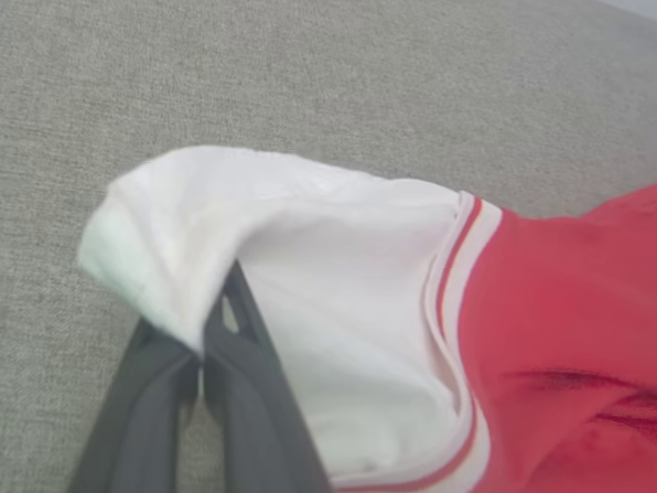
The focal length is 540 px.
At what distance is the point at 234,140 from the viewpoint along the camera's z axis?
8.12 inches

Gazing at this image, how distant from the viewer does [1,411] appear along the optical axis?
13.0 cm

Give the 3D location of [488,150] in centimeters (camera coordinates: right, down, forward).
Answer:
(7.3, -4.5, 26.6)

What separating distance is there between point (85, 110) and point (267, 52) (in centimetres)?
9.4

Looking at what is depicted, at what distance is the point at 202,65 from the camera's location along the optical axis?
0.223 meters

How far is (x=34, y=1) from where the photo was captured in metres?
0.207

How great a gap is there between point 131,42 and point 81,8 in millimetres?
30

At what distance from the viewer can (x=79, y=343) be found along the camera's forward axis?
14.6 cm

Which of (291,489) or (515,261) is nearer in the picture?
(291,489)

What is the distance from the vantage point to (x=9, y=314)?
14.1cm

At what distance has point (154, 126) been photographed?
19.4 cm

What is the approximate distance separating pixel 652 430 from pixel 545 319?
0.053 m

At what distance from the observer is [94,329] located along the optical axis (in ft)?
0.490

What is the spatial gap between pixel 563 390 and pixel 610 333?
0.114 feet

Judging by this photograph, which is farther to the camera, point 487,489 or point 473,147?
point 473,147

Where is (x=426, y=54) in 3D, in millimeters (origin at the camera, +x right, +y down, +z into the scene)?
(51, -102, 296)

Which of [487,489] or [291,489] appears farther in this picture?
[487,489]

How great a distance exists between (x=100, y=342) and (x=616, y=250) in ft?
0.707

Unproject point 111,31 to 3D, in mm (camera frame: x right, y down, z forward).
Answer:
(-91, -92, 214)

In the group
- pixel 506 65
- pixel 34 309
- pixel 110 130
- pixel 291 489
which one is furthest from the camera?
pixel 506 65

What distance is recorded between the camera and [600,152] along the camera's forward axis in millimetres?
306

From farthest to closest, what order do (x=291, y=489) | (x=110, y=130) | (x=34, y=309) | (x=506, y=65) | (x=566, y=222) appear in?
1. (x=506, y=65)
2. (x=566, y=222)
3. (x=110, y=130)
4. (x=34, y=309)
5. (x=291, y=489)

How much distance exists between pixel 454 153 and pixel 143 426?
0.215 metres
